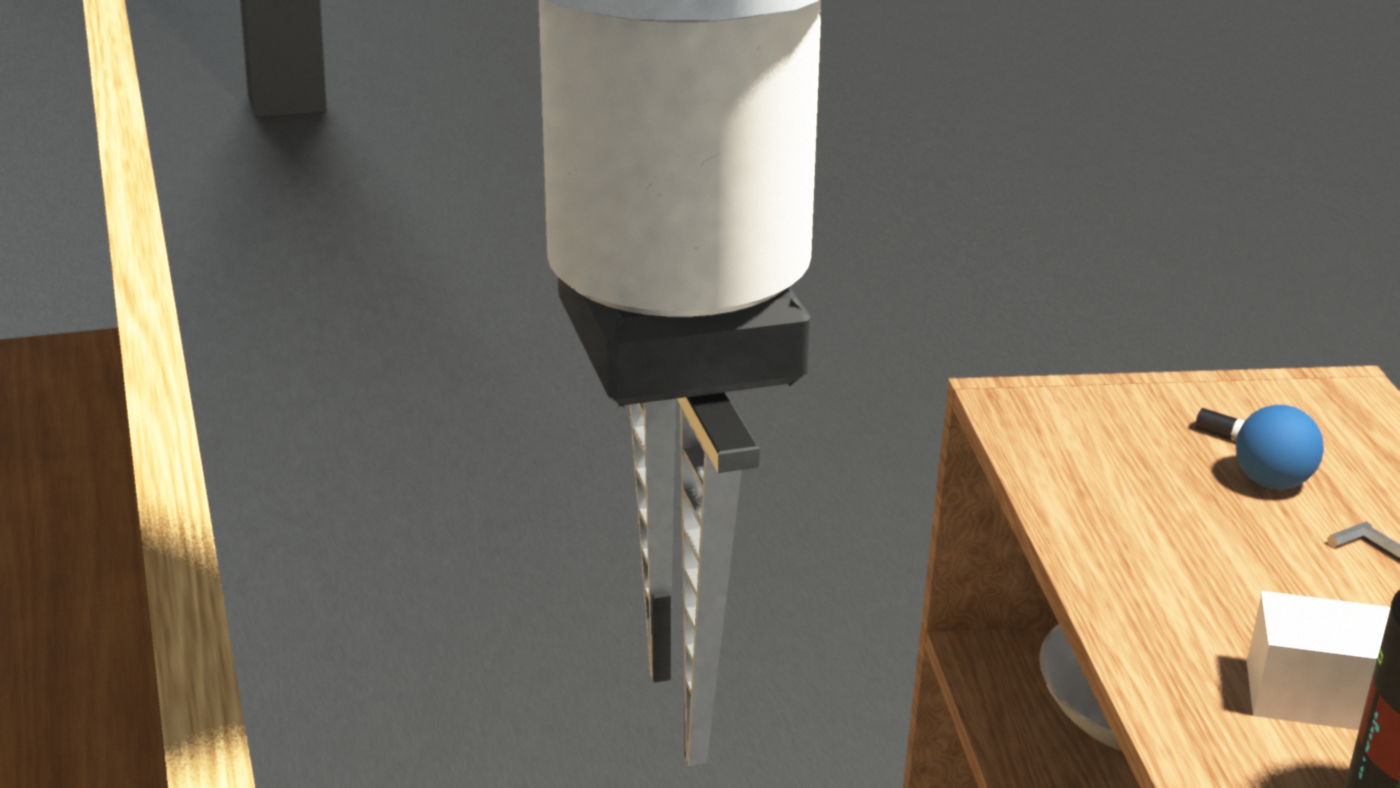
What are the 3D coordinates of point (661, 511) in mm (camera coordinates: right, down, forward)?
(-11, 33, 549)

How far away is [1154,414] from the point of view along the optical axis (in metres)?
1.276

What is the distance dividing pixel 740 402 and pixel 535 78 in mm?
1471

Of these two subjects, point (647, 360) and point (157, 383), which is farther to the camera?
point (157, 383)

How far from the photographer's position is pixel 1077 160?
12.693ft

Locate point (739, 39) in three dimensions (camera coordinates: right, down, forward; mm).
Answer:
(9, -79, 430)

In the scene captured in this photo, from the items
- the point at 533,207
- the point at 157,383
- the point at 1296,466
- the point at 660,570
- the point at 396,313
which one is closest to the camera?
the point at 660,570

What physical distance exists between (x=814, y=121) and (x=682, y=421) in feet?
0.272

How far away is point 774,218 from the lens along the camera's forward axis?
0.458m

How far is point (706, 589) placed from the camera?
1.636 feet

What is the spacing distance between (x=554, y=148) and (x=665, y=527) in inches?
5.35

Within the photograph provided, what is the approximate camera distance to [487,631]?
240.6 cm

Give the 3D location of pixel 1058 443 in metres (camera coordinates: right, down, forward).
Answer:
(0.230, 0.032, 1.237)

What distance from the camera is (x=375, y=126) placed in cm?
389.0

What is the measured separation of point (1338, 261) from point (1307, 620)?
265.2cm

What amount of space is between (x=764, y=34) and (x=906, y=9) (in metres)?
4.376

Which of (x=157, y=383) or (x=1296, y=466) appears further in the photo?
(x=1296, y=466)

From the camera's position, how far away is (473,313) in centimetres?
317.4

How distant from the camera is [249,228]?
11.272ft

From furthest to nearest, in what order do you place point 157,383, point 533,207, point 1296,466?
point 533,207 → point 1296,466 → point 157,383

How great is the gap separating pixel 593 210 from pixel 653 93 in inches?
1.38

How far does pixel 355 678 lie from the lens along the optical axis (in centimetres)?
231.4
